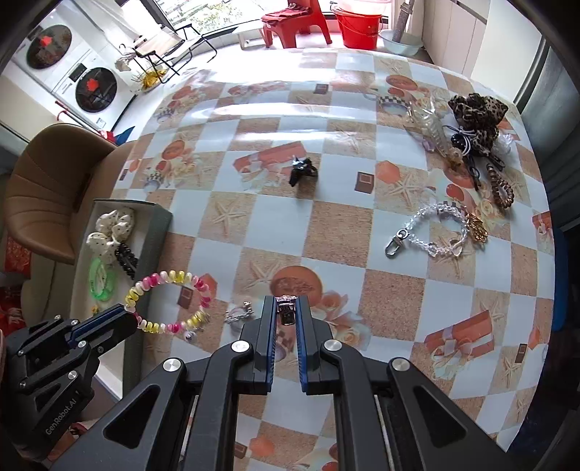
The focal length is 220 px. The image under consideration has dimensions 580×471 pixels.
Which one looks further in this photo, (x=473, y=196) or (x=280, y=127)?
(x=280, y=127)

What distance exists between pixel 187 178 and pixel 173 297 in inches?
6.57

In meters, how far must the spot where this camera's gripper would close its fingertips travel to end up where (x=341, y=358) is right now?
0.060

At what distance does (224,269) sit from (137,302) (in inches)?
5.10

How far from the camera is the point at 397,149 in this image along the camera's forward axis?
22.9cm

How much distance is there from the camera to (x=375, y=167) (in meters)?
0.231

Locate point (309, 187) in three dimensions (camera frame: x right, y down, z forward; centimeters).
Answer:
(2.8, -6.7, 24.3)

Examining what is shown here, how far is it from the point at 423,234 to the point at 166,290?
0.310 meters

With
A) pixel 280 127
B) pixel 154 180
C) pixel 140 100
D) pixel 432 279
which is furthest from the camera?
pixel 140 100

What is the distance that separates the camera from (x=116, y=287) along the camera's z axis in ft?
0.893

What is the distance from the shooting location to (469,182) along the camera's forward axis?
0.648 ft

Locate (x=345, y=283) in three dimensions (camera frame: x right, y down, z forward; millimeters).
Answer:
(59, 35, 210)

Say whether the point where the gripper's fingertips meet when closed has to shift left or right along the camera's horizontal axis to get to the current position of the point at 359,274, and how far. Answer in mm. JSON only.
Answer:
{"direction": "right", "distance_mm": 72}

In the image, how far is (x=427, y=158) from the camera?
0.217 meters

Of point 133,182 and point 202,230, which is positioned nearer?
point 202,230

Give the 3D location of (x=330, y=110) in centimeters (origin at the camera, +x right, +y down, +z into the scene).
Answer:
(6.4, -19.0, 26.3)

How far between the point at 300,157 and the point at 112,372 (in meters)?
0.443

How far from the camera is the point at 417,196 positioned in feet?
0.693

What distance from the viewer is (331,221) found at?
228mm

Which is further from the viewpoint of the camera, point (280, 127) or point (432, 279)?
point (280, 127)

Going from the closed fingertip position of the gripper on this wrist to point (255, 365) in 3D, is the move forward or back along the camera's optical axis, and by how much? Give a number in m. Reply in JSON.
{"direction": "back", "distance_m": 0.057}

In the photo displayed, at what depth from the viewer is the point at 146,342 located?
244 millimetres

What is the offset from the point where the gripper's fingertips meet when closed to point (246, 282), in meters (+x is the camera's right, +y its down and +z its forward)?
(-0.041, 0.000, 0.104)

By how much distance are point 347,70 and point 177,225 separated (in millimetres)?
360

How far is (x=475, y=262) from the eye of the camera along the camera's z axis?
179 mm

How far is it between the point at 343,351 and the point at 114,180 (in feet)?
2.560

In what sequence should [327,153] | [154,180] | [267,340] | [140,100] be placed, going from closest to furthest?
[267,340]
[327,153]
[154,180]
[140,100]
